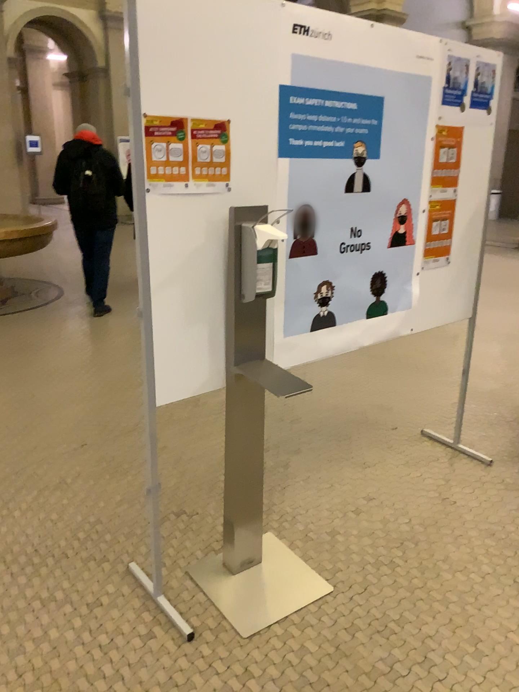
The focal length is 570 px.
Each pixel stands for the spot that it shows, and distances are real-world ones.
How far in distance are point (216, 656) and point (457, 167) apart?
2.15 m

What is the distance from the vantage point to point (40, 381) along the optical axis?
390 centimetres

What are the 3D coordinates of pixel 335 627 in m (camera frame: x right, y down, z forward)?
(0.25, 0.96, 1.90)

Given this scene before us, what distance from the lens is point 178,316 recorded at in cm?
177

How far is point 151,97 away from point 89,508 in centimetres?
175

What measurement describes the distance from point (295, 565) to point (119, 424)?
151cm

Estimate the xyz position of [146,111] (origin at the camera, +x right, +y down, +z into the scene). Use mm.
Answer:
(-304, -615, 1551)

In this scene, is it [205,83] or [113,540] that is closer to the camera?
[205,83]

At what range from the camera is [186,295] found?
5.82ft

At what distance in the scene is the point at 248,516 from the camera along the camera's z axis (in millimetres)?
2098

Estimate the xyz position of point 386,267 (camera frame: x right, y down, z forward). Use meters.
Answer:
(0.53, -0.29, 2.37)

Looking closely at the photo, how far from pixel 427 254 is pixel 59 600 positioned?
199cm

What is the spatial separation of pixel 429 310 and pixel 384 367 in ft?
5.18

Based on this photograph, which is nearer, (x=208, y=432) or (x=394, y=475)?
(x=394, y=475)

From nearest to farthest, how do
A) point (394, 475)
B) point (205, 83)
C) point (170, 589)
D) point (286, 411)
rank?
point (205, 83) < point (170, 589) < point (394, 475) < point (286, 411)

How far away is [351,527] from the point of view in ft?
7.93

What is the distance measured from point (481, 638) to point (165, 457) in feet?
5.48

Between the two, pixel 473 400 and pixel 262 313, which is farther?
pixel 473 400

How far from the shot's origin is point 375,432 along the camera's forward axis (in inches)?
128

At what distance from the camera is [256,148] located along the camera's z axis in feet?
5.94

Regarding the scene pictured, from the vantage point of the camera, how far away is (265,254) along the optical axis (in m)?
1.76

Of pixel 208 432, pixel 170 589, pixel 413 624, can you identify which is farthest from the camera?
pixel 208 432

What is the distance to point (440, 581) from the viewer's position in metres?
2.12
